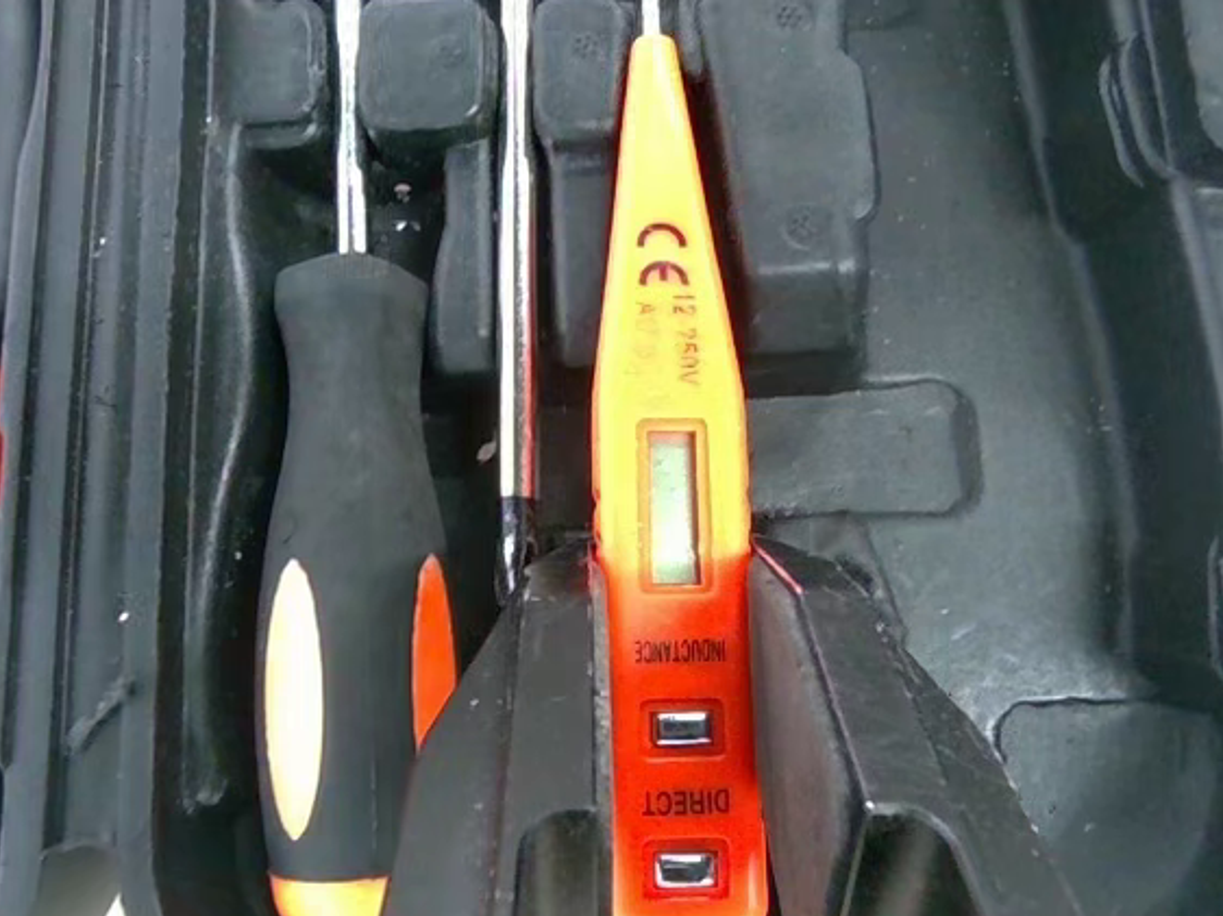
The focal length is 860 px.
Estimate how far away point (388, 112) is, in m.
0.109
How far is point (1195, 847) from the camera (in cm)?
10.0
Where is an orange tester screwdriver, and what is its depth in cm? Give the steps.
Location: (673, 501)
Opposite edges: (595, 476), (747, 469)
Apparent span = sqrt((747 - 595)^2 + (476 - 469)^2) = 152 px
Physical span: about 1.6 cm
Depth = focal length * physical span / apparent span = 860 * 1.6 / 152 = 9.1 cm
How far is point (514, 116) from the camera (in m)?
0.109
